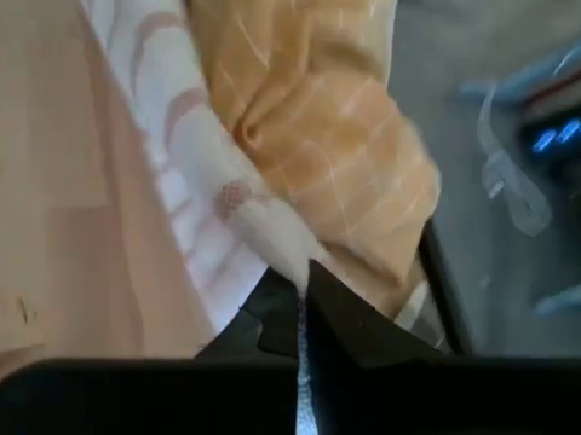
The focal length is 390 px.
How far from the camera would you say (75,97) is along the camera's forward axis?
27.5cm

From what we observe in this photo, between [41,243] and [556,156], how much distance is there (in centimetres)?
292.2

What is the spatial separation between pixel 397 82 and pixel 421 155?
1.80 metres

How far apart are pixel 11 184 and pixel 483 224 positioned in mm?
2147

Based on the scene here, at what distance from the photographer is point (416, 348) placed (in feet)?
0.21

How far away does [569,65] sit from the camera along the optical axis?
2.35m

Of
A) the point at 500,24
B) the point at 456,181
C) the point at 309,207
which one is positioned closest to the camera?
the point at 309,207

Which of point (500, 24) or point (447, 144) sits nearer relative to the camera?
point (447, 144)

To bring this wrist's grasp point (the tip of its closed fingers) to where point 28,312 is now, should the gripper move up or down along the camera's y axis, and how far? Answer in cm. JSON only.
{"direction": "down", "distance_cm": 3.8}

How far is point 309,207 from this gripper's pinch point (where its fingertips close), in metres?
0.20

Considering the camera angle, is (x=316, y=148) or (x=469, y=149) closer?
(x=316, y=148)

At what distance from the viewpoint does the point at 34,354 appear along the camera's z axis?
21.8 centimetres

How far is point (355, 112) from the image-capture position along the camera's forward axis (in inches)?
12.78

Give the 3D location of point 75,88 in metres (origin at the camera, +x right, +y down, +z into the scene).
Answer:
(-0.159, -0.096, 0.277)

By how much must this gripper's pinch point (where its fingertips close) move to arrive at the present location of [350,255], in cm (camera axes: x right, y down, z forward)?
(5.7, 1.9, 28.1)

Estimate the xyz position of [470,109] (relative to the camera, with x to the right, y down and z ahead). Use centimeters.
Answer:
(103.0, -62.5, 234.9)

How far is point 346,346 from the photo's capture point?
6.4 centimetres

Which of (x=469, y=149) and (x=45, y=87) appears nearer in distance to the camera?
(x=45, y=87)

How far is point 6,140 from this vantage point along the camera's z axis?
0.788 feet

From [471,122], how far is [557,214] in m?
0.88

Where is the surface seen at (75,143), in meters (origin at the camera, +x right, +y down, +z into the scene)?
(-0.152, -0.053, 0.266)

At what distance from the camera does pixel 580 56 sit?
224.4 centimetres

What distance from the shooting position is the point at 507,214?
222.2 centimetres

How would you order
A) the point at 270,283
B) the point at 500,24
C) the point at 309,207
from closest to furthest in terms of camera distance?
the point at 270,283 → the point at 309,207 → the point at 500,24

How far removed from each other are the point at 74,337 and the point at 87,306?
20 mm

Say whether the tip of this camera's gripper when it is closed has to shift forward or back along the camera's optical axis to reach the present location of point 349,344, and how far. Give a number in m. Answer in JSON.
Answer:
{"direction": "back", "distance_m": 0.046}

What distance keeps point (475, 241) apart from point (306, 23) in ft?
6.15
